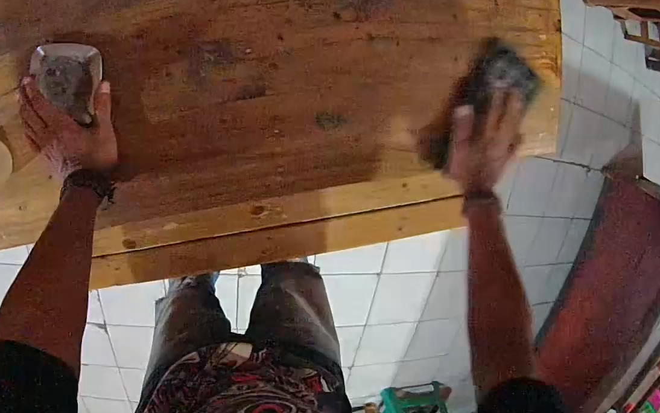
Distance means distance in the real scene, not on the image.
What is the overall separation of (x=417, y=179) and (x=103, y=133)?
0.65 meters

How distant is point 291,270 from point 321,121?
51.0 centimetres

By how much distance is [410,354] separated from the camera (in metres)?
1.89

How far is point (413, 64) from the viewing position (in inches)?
19.36

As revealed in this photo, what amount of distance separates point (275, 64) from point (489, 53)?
33.4 cm

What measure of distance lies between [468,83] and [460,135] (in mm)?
81

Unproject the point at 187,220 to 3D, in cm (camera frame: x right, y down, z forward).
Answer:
(-30.0, 2.8, 74.1)

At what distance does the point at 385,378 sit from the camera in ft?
6.44

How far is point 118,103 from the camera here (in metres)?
0.40

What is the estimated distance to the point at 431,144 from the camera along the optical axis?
0.54 m

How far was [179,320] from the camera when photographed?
2.327ft

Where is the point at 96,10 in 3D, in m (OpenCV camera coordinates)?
(-0.281, -0.254, 0.349)

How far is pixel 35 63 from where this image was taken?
33.8cm

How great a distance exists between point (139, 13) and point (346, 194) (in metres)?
0.56

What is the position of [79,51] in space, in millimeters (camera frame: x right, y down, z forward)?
(-304, -203, 358)

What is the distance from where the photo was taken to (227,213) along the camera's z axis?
0.77 metres

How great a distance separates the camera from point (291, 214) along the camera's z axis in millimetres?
803

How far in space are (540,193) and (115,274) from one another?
181.1 cm
